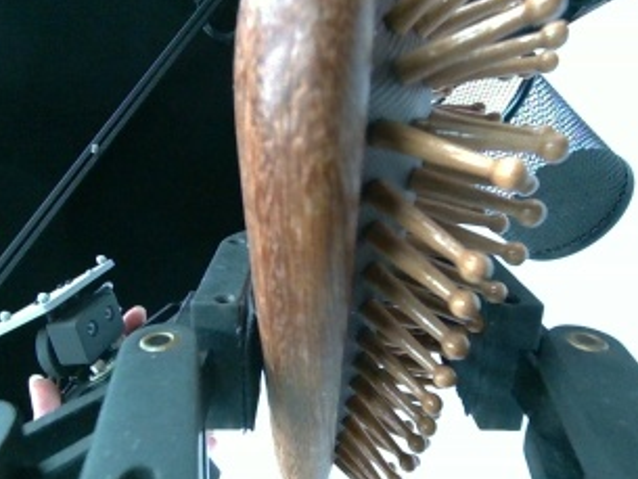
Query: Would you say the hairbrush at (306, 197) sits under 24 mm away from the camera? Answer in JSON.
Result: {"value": false}
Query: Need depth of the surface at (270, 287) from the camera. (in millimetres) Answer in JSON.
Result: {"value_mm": 60}
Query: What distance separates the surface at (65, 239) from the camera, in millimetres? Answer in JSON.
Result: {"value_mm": 1180}
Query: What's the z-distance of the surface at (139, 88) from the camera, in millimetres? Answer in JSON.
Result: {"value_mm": 1272}
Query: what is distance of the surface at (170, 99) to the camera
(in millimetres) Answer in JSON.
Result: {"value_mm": 1338}
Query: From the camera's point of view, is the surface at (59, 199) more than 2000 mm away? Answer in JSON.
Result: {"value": false}
